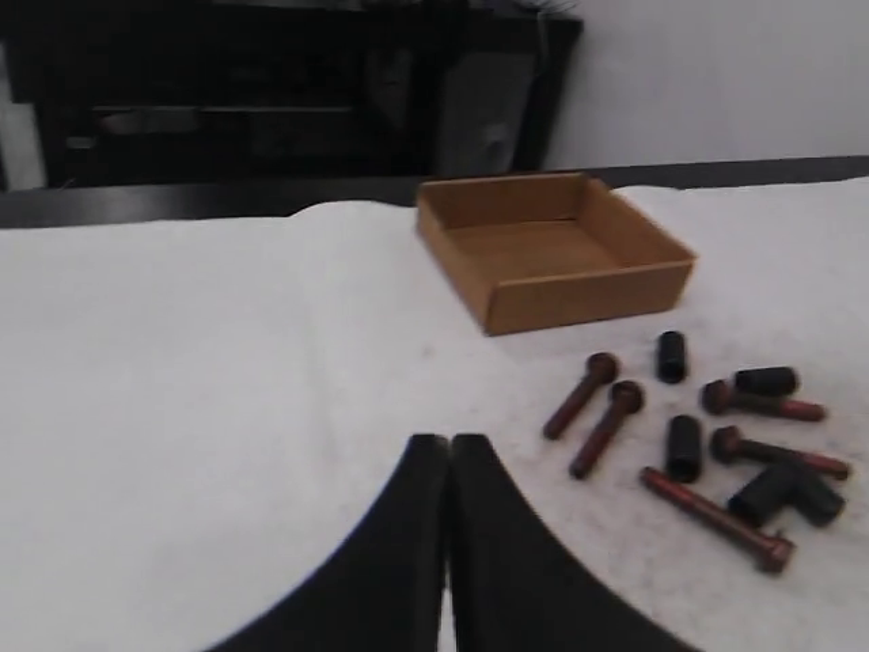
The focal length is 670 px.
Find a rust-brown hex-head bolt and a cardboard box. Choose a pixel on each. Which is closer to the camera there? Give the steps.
Rust-brown hex-head bolt: at (602, 367), depth ≈ 39.4 cm
Cardboard box: at (538, 250), depth ≈ 51.6 cm
Comparison: 39.4 < 51.6
Closer: rust-brown hex-head bolt
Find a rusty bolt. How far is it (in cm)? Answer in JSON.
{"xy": [728, 447], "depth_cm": 34.0}
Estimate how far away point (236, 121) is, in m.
1.820
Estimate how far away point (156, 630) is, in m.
0.244
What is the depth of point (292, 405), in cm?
34.7
